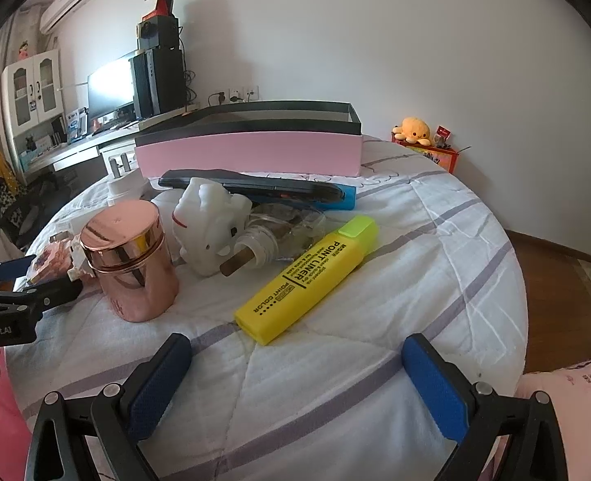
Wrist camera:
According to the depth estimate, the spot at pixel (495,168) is 1155 millimetres from the camera.
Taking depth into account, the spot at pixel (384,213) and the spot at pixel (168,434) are 196 millimetres apart.
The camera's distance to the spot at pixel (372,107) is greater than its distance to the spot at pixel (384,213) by 968 millimetres.
